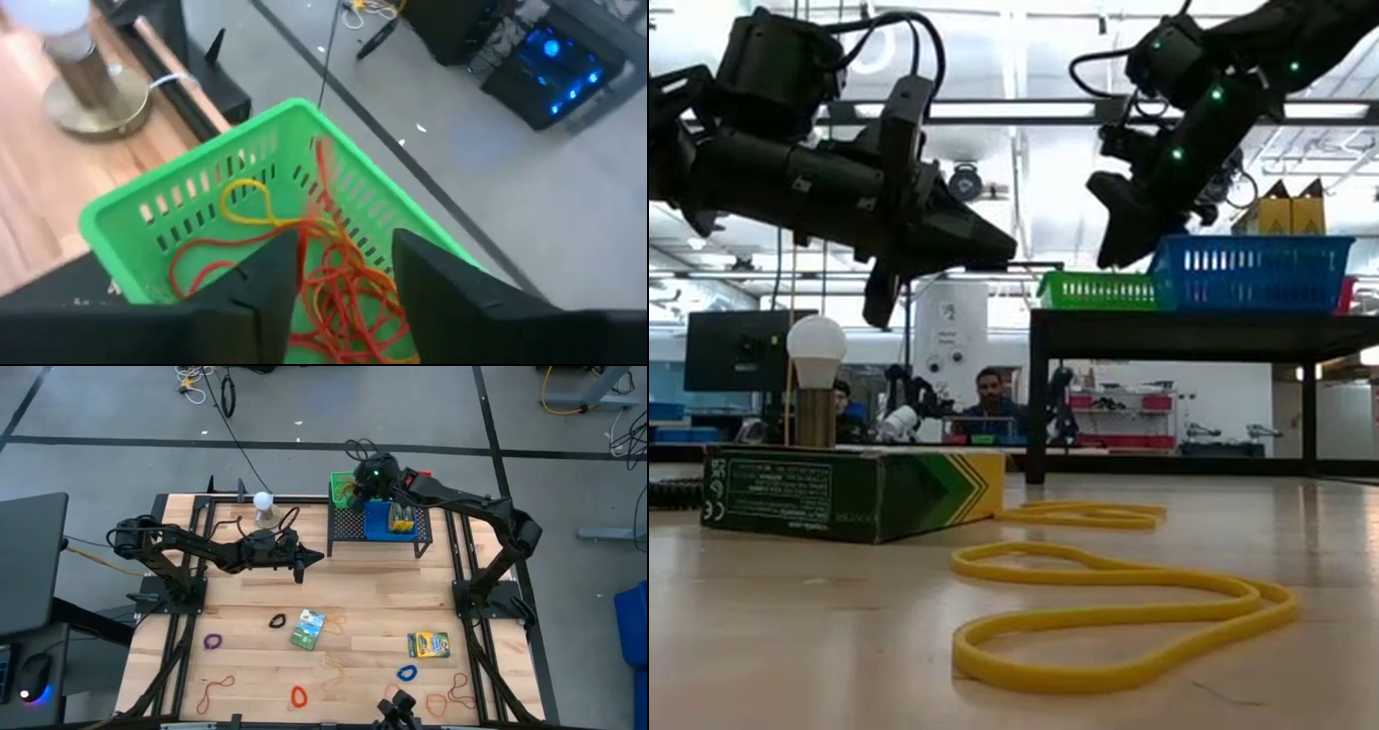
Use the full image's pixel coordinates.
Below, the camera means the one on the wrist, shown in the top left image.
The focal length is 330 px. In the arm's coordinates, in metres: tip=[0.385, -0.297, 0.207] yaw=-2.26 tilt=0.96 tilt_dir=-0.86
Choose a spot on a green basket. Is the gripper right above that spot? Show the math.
Green basket: at (192, 197)
Going straight down, the gripper lands at: (306, 296)
Error right in the picture ≈ -0.061 m
Error up in the picture ≈ 0.035 m
Picture right, in the arm's axes = (cos(yaw), sin(yaw)) = (cos(-2.26), sin(-2.26)) = (-0.636, -0.772)
Picture up, in the arm's axes = (-sin(yaw), cos(yaw)) = (0.772, -0.636)
Move = error right * picture right + error up * picture up = -0.061 * (-0.636, -0.772) + 0.035 * (0.772, -0.636) = (0.066, 0.025) m
New position = tip + move = (0.385, -0.297) + (0.066, 0.025) = (0.451, -0.272) m
Length of the move = sqrt(0.066^2 + 0.025^2) = 0.071 m
Lined up (within 0.02 m)? 0.071 >= 0.02, so no
